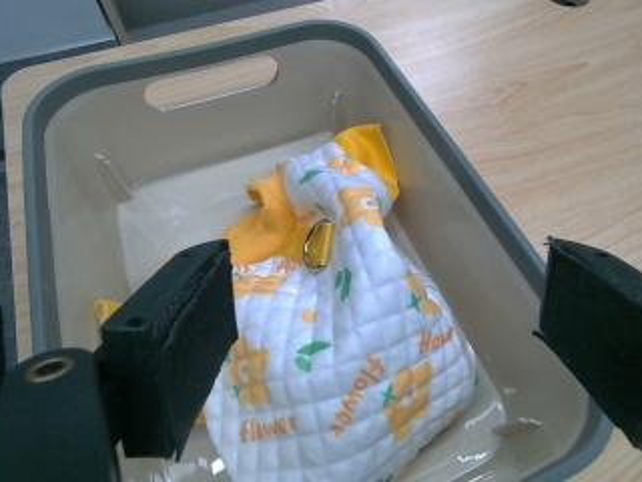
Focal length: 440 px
**What's the depth of the white quilted cloth bag at (x=350, y=342) in this frame in metres?**
0.165 m

**In this photo, does the spot at pixel (x=191, y=350) lie less than 0.035 m from the point the shot was taken from? Reply YES or NO.**
NO

**Which is more close to camera, the spot at pixel (x=273, y=356) or the spot at pixel (x=630, y=169)?**
the spot at pixel (x=273, y=356)

